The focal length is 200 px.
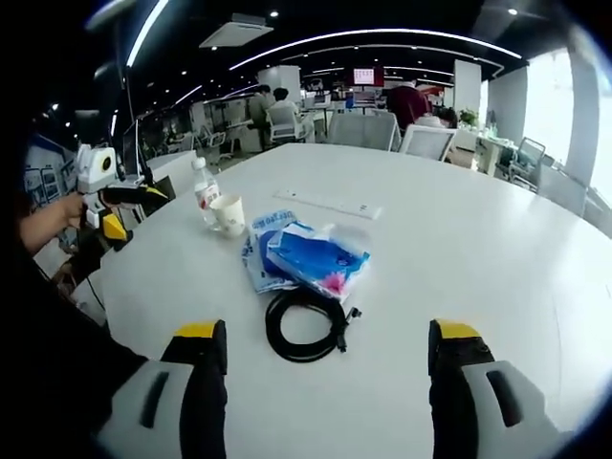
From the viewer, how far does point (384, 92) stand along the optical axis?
9.243 ft

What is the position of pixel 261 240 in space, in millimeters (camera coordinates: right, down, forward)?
(-123, 17, 390)

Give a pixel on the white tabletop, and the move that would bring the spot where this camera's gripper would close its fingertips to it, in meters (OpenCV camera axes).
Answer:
(459,239), offset (0.290, -0.038, 0.248)

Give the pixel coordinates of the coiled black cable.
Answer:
(306, 325)

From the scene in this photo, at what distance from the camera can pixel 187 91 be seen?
3522 mm

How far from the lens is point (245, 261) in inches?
13.85

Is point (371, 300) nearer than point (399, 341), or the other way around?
point (399, 341)

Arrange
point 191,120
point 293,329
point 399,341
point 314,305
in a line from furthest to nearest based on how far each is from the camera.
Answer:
point 191,120 → point 314,305 → point 293,329 → point 399,341

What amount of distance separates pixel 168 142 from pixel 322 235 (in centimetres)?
559.3

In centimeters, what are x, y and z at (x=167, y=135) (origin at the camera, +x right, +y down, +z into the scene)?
(-392.9, -243.6, 352.6)

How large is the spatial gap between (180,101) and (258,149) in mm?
3011

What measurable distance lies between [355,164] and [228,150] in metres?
4.531

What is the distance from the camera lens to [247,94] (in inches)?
167.23

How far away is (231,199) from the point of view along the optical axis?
415 millimetres

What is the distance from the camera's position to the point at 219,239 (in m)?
0.429

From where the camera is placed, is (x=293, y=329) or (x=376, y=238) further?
(x=376, y=238)

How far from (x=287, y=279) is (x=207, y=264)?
19.9 centimetres

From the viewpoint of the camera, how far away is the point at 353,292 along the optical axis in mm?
301

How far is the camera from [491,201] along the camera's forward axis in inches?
20.18
